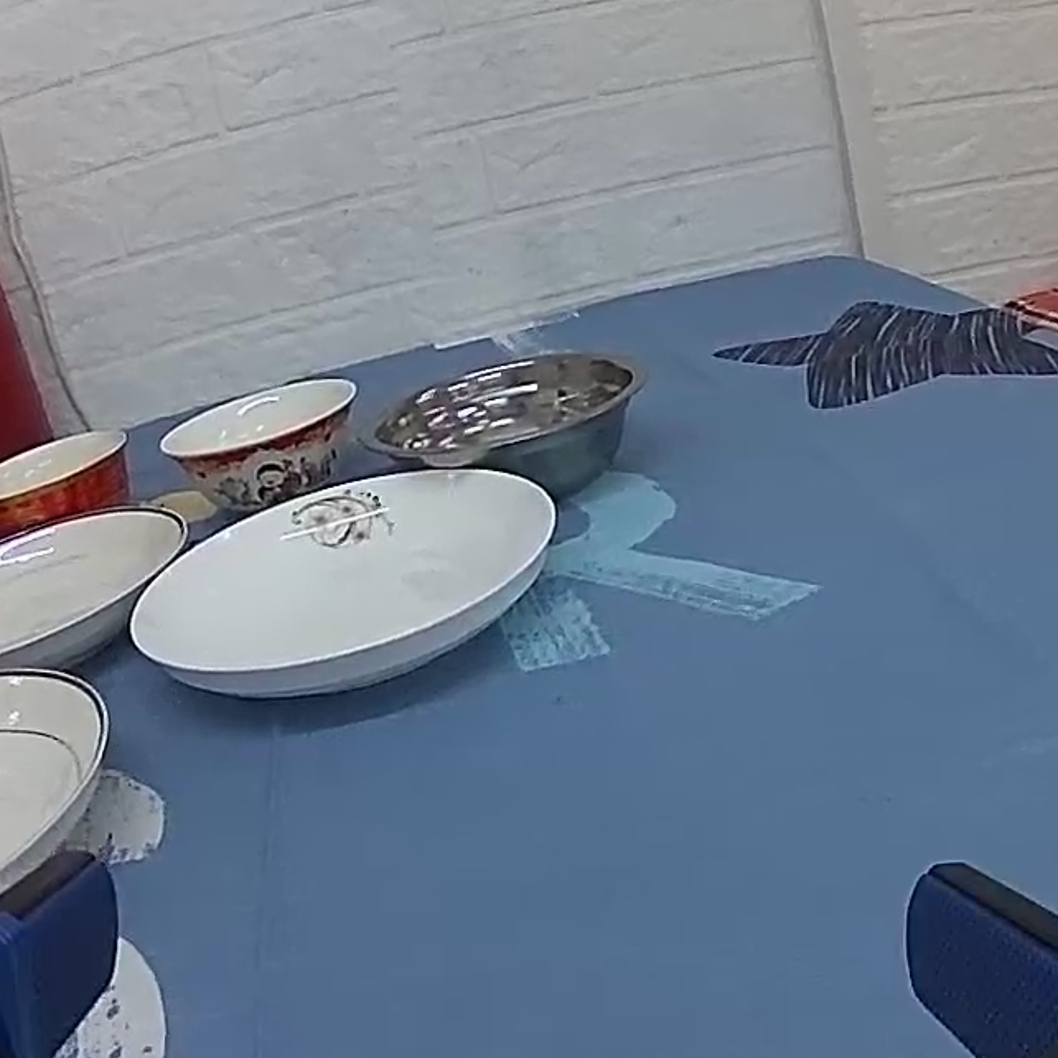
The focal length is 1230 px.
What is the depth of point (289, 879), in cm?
35.2
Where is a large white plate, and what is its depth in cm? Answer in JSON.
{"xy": [348, 584], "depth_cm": 53.4}
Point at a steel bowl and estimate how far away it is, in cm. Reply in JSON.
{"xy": [541, 442], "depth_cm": 54.4}
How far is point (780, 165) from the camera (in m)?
0.953
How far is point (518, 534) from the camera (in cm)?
49.4
